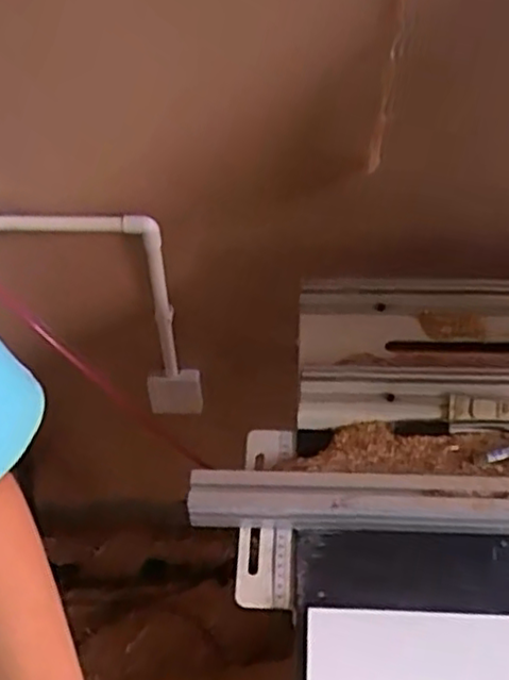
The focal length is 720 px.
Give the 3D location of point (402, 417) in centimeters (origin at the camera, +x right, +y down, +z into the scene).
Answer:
(16.0, 8.4, 78.1)

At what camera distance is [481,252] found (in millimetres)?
1081

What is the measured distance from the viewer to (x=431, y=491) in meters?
0.700

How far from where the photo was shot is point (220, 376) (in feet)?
3.969

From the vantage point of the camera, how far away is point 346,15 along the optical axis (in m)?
0.677

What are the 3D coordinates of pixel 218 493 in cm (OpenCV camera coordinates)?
(-3.5, 14.7, 69.9)

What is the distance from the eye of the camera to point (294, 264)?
106.4 centimetres

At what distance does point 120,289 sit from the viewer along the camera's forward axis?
106.0cm

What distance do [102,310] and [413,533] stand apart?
0.607 m

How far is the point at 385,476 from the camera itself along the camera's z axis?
71.3cm

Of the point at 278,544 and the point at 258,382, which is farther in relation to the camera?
the point at 258,382

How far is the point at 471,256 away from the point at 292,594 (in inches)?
23.95

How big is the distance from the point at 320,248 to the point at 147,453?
0.533m

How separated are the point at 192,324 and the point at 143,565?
68.0 cm

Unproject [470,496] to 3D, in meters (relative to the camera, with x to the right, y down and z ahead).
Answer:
(0.208, 0.151, 0.694)

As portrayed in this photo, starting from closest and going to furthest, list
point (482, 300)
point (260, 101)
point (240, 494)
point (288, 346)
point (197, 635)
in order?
point (240, 494), point (260, 101), point (482, 300), point (288, 346), point (197, 635)

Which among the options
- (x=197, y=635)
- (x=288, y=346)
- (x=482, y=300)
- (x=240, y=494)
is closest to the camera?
(x=240, y=494)

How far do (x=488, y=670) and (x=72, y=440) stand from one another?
0.941 m

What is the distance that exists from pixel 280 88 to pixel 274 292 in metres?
0.379

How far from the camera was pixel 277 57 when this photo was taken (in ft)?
2.241

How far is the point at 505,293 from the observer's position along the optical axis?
86.0 cm

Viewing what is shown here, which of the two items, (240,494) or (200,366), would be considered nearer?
(240,494)

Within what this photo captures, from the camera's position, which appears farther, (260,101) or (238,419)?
(238,419)
